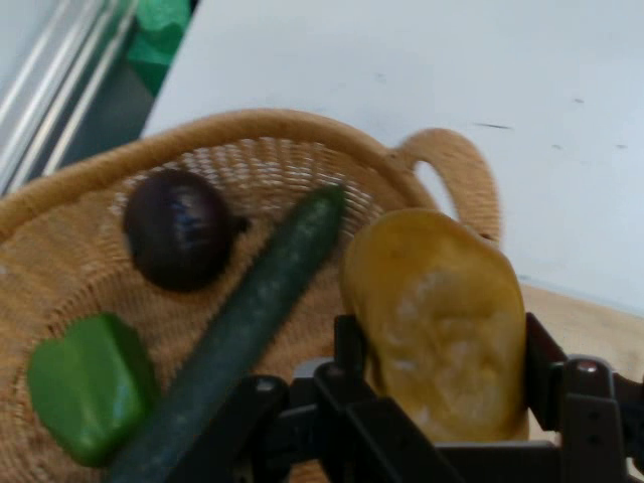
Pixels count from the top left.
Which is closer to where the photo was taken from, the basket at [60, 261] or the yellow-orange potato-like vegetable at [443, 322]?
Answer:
yellow-orange potato-like vegetable
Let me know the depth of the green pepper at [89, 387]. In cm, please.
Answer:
35.6
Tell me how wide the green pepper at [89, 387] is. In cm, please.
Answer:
7.9
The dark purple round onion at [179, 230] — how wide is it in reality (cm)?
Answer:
7.5
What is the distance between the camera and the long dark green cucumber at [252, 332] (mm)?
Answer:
365
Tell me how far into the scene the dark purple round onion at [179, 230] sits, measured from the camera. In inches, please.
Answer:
14.8
